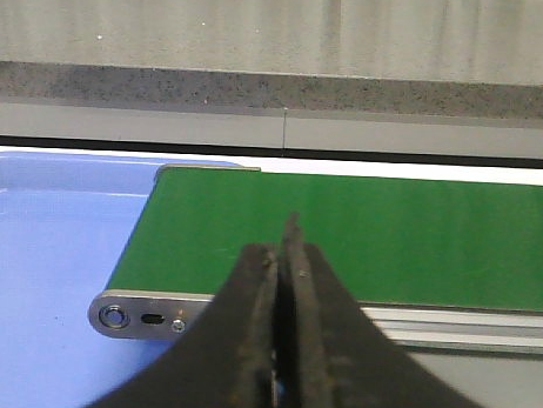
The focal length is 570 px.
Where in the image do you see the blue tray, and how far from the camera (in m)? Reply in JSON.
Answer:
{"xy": [12, 247], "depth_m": 0.449}

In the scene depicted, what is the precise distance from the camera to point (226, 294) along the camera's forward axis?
9.6cm

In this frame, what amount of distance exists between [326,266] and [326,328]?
24 millimetres

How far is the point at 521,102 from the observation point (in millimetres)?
589

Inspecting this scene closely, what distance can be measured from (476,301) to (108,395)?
27.7 centimetres

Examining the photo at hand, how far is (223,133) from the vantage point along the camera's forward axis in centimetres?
61.8

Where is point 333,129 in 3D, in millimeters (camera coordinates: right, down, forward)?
(66, -80, 614)

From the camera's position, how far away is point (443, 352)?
32.7 centimetres

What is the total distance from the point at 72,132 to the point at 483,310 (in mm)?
468

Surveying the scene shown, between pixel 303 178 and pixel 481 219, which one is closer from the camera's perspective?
pixel 481 219

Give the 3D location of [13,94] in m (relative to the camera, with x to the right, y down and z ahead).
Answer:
(-0.263, -0.112, 0.588)

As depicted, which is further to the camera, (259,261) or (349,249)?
(349,249)

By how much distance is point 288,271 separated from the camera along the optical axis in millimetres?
108

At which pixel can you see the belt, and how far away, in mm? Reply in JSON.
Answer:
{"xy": [399, 247], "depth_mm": 355}

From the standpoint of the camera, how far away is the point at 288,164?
612mm

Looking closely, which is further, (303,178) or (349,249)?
(303,178)

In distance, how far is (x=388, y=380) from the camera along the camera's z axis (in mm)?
71

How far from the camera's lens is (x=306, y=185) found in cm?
42.1

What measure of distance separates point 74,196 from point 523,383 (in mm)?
382
